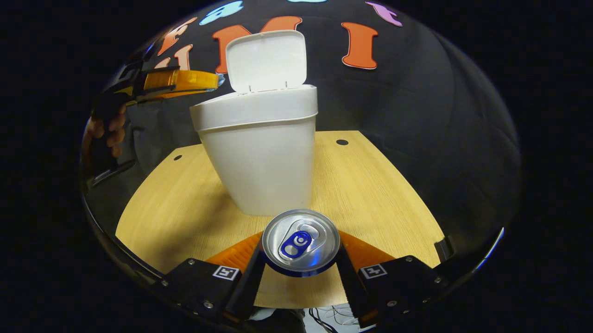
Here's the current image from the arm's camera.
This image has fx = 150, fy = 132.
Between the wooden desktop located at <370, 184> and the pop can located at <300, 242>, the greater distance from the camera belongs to the wooden desktop.
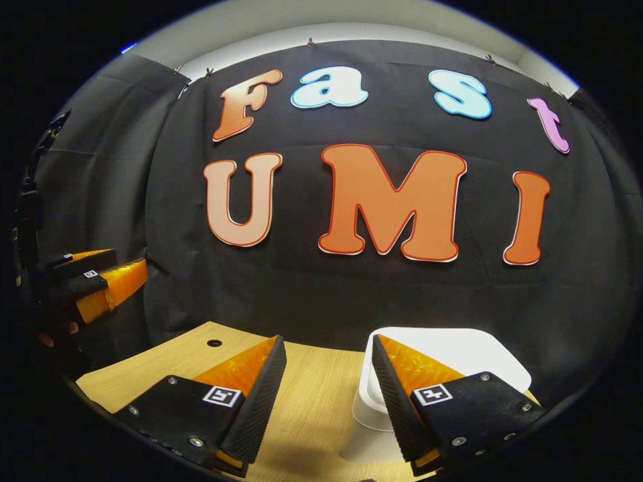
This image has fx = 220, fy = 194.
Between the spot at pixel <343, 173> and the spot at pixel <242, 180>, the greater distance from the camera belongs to the spot at pixel <242, 180>.
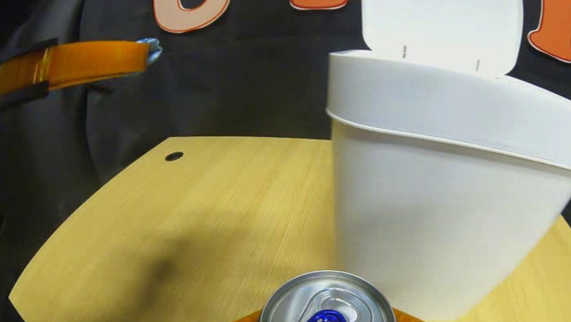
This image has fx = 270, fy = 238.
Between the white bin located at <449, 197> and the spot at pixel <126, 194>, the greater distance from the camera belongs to the spot at pixel <126, 194>.
